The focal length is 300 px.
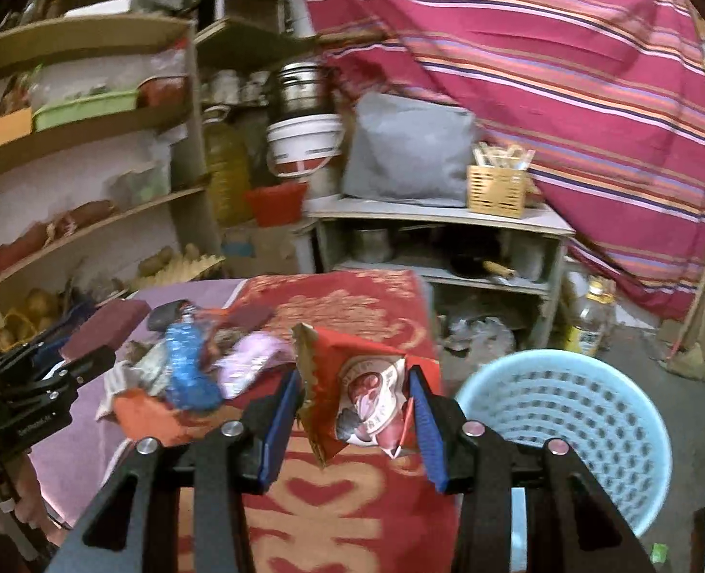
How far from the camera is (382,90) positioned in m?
1.00

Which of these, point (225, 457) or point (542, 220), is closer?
point (225, 457)

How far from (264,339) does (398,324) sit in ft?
0.60

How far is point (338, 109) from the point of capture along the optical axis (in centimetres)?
106.7

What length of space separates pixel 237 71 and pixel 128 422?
147.4 centimetres

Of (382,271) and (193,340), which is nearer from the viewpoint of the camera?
(193,340)

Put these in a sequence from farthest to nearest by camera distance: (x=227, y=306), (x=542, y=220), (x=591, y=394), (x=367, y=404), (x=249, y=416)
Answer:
1. (x=542, y=220)
2. (x=227, y=306)
3. (x=591, y=394)
4. (x=367, y=404)
5. (x=249, y=416)

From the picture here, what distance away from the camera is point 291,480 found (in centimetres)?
21.2

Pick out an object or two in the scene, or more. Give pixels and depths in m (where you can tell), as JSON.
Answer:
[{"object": "red snack wrapper", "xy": [360, 393], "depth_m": 0.119}, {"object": "light blue perforated basket", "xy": [567, 432], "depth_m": 0.290}, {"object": "grey cabinet", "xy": [447, 249]}, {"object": "red patterned cloth", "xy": [341, 519], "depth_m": 0.177}, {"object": "bottle", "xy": [591, 321], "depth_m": 0.806}]

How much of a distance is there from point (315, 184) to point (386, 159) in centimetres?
32.4

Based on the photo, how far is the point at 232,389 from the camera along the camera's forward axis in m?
0.31

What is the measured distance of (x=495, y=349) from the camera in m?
0.92

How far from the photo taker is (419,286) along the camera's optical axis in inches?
20.80

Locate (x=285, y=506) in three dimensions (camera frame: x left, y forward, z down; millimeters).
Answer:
(55, 189, 179)

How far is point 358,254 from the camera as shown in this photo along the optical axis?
1036 mm

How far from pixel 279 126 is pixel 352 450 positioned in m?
1.10

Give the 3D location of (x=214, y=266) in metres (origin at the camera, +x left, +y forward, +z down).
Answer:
(0.471, 0.940, -0.071)

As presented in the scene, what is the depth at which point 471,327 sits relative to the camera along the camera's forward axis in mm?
933
